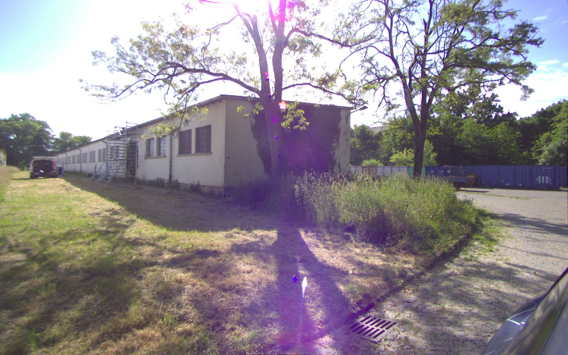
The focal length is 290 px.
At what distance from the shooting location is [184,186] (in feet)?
54.7

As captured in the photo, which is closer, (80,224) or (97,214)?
(80,224)

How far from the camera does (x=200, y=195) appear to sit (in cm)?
1357

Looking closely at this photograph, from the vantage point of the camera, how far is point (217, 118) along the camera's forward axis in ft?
45.7

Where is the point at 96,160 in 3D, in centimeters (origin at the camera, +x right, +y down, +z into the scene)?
(-2250, -156, 3590)

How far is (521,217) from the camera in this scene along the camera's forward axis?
424 inches

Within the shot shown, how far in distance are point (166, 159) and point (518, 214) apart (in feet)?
60.3

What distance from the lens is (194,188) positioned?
15.2 meters

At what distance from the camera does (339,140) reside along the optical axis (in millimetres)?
19118

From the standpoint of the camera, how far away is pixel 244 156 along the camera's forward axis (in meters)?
14.3

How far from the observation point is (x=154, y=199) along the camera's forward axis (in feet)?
41.6

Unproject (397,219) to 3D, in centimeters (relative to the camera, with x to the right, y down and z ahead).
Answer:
(256, 95, 638)

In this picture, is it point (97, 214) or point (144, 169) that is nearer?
point (97, 214)

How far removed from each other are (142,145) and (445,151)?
52.7 metres

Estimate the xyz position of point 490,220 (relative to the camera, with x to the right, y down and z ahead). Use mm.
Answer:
(7323, 1544, 10202)

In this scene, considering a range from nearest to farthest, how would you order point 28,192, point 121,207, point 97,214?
point 97,214, point 121,207, point 28,192

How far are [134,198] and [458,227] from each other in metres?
12.1

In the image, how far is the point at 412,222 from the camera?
6.52 metres

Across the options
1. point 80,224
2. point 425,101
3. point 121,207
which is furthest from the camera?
point 425,101

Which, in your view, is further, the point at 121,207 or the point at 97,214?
the point at 121,207

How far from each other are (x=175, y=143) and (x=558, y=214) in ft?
61.3

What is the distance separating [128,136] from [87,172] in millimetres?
19191

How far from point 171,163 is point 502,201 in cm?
1955
